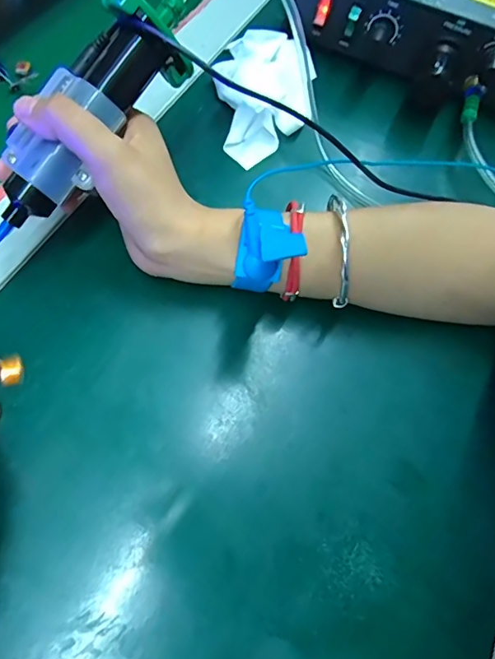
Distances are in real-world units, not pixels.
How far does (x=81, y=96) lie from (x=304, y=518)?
227 millimetres

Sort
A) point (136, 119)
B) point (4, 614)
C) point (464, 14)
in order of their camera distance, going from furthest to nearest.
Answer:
point (464, 14), point (136, 119), point (4, 614)

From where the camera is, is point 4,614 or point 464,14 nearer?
point 4,614

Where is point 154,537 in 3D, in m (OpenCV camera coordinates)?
(-0.043, 0.095, 0.217)

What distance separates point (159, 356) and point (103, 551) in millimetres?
95

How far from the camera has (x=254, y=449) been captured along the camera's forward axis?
240 millimetres

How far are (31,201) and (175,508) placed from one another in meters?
0.161

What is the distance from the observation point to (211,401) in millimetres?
246

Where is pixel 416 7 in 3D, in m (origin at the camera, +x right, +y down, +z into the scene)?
(0.118, -0.227, 0.330)

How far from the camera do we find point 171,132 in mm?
321

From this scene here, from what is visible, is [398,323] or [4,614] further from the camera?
[398,323]

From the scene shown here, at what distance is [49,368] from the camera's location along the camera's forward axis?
0.241 meters

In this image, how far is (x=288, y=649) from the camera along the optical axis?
0.206 meters

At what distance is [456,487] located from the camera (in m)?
0.249

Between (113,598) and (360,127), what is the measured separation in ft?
1.135

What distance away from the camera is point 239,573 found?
21.7 centimetres

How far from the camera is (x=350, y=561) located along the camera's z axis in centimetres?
22.5

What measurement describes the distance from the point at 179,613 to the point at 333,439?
0.107 meters

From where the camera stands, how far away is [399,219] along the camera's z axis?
250 mm

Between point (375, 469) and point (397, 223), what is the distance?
12.8 centimetres

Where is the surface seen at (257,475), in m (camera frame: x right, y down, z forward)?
(0.005, 0.072, 0.235)

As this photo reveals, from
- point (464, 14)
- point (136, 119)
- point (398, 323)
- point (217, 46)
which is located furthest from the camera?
point (217, 46)

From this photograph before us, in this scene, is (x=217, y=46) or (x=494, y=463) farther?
(x=217, y=46)
